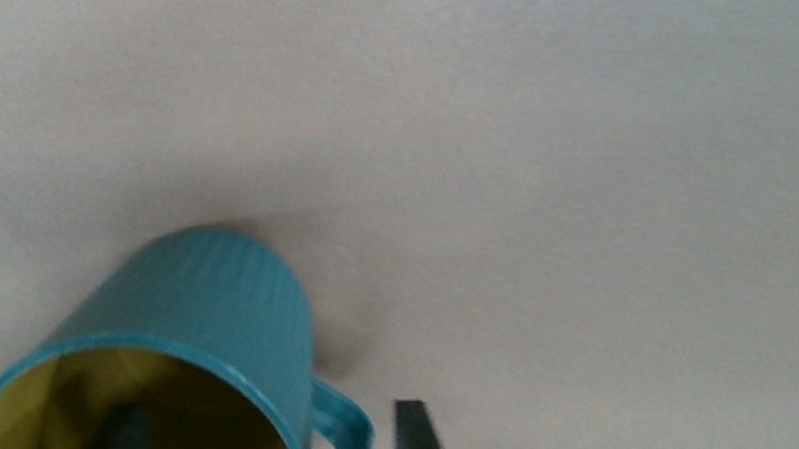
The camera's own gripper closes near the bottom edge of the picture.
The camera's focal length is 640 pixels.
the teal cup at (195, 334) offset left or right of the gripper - 0.6 in left
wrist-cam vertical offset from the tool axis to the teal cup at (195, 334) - 1.2 in up
